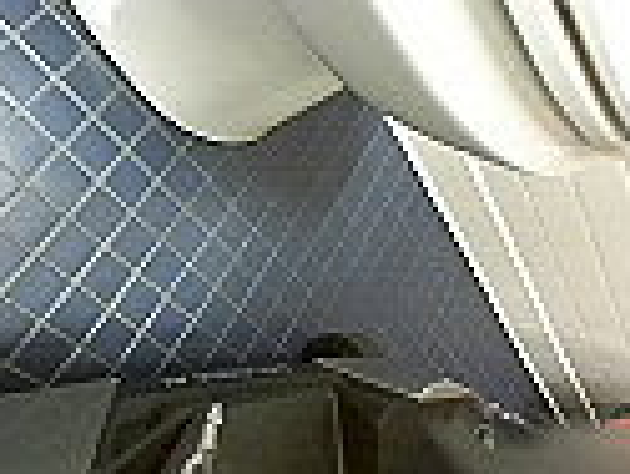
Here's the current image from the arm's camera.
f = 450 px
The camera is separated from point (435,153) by 0.905 m.
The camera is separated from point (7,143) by 0.441 m.
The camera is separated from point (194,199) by 0.585 m.
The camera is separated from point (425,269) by 0.971 m.
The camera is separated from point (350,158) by 0.806 m.
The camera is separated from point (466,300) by 1.088 m.
